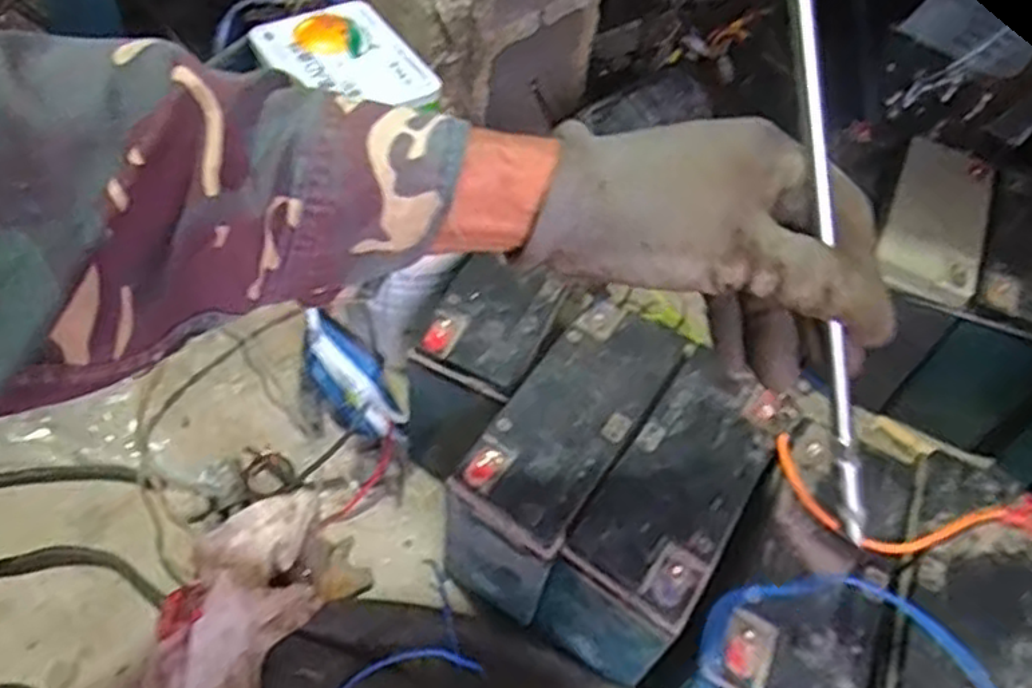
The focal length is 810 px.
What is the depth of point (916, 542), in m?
0.474
